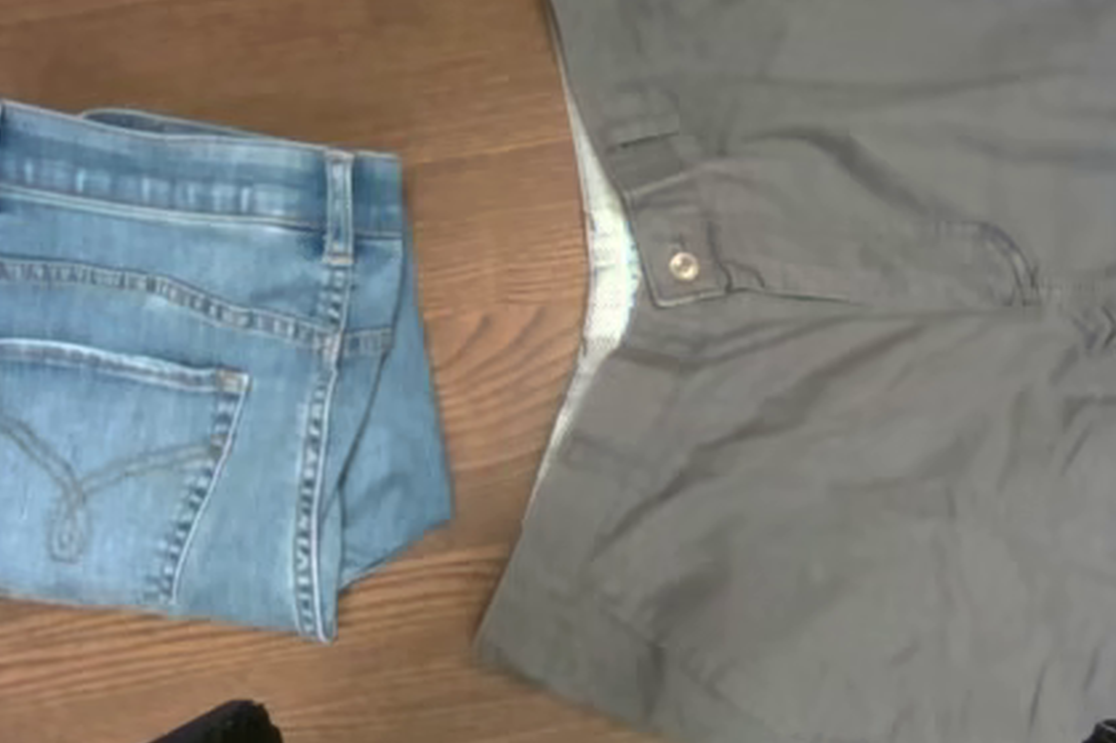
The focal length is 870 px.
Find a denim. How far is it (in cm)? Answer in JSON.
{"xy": [166, 456], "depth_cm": 41.6}
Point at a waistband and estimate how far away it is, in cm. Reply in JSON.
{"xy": [113, 155], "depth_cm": 40.1}
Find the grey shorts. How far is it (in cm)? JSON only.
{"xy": [994, 486], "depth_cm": 46.5}
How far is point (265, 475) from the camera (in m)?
0.41
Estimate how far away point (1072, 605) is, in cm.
45.9
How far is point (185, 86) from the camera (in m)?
0.48
